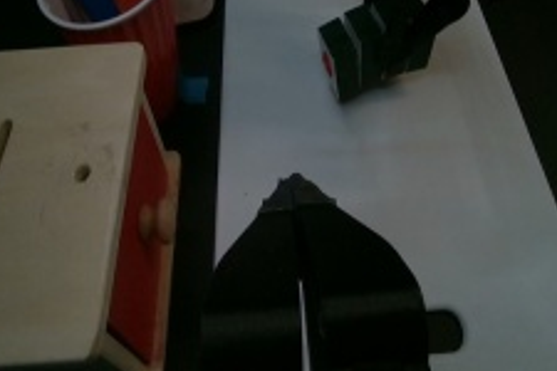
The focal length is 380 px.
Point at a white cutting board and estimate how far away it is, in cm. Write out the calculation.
Position in the image: (441, 164)
Edges: (219, 174), (543, 174)
Apparent size = 543 - 219 = 324 px
Real size: about 26.4 cm
Distance = focal length * real size / apparent size = 380 * 26.4 / 324 = 31.0 cm
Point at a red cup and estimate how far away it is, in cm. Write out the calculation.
Position in the image: (152, 23)
Edges: (60, 27), (174, 18)
Apparent size = sqrt((174 - 60)^2 + (27 - 18)^2) = 114 px
Real size: about 8.0 cm
Distance = focal length * real size / apparent size = 380 * 8.0 / 114 = 26.7 cm
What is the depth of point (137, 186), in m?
0.241
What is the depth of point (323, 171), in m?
0.313
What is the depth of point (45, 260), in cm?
18.3
